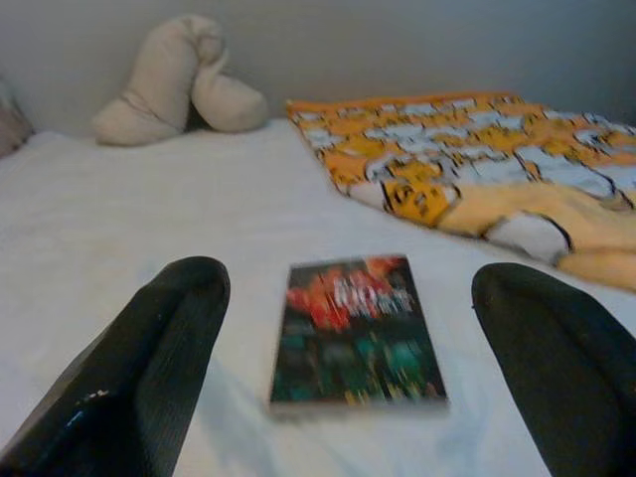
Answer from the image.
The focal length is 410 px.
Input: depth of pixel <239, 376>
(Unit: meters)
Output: 0.353 m.
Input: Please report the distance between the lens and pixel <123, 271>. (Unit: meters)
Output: 0.515 m.
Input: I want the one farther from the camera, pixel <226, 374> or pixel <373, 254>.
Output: Pixel <373, 254>.
